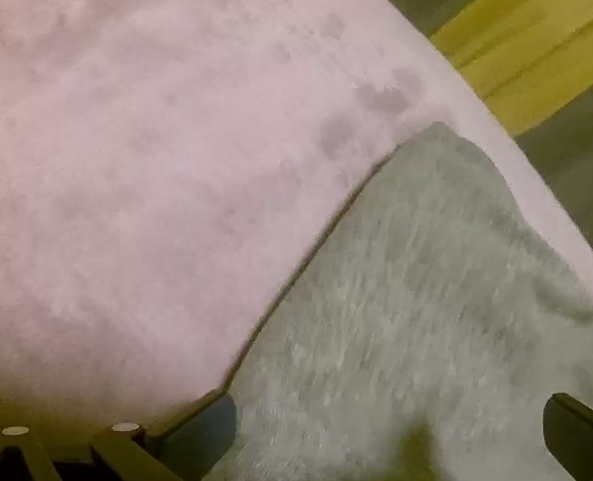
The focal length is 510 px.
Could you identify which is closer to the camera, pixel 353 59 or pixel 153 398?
pixel 153 398

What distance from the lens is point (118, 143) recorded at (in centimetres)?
20.9

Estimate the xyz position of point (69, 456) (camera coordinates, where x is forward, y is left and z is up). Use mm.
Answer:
(89, 48, -42)

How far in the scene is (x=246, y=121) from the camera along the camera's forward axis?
256 mm

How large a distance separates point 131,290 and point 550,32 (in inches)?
41.43

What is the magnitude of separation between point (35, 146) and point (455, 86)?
1.191 feet

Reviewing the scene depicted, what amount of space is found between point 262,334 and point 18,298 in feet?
0.321

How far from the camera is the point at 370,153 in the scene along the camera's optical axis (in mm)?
299

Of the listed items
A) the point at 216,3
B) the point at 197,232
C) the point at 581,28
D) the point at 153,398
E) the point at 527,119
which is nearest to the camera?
the point at 153,398

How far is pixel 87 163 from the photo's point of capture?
19.7 cm

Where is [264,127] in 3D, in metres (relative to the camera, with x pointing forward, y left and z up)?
(0.262, 0.018, 0.059)

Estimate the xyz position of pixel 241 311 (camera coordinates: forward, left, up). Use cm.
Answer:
(20.9, 2.3, -2.9)

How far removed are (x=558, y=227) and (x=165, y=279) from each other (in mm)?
409

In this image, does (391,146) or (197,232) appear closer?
(197,232)

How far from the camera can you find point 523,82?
1.025 metres

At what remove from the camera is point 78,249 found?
180mm

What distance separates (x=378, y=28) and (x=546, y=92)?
0.810m

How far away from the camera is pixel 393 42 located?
39.0 cm

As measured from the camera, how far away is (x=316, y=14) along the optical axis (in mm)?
341

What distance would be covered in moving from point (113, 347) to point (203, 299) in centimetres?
4.3

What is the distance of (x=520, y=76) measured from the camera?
1.017 meters

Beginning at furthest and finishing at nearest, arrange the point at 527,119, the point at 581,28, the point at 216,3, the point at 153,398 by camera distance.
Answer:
the point at 527,119 → the point at 581,28 → the point at 216,3 → the point at 153,398

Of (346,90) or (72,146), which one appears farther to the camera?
(346,90)
